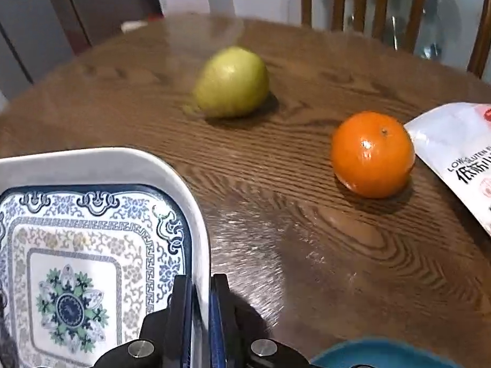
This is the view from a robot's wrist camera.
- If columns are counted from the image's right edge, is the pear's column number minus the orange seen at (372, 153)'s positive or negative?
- positive
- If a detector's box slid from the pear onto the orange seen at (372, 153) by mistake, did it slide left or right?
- right
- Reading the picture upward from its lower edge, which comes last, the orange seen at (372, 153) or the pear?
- the pear
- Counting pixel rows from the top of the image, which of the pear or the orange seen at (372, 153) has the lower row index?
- the pear
